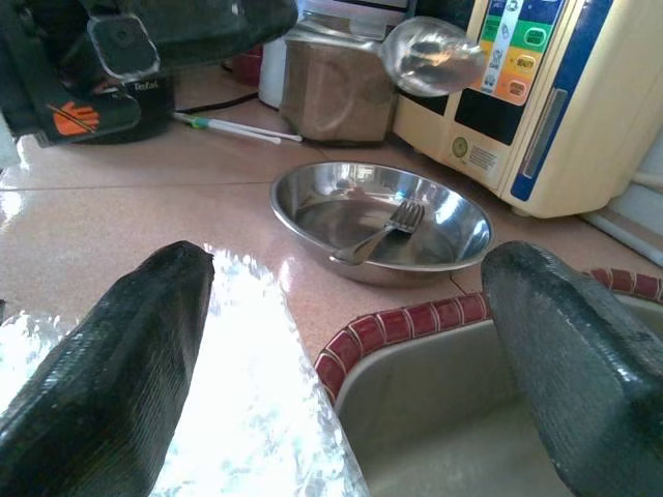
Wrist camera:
Query: Camera distance of the fork near <385, 232>? Tell me briefly.
Result: It's roughly 323 mm from the lens.
Query: Where along the depth axis is the spot at pixel <559, 177>, counting from the camera? Tell me briefly.
Result: Estimated at 331 mm.
Query: Distance of the fork near <385, 232> relative to the spot at pixel <394, 251>? Tell me briefly.
Result: I'd say 19 mm.
Query: Depth of the spot at pixel <622, 327> from the viewer? Tell me briefly.
Result: About 62 mm.
Query: Determine whether the spot at pixel <633, 195> is located at a distance greater than 300 mm from the camera. Return a boolean.
Result: true
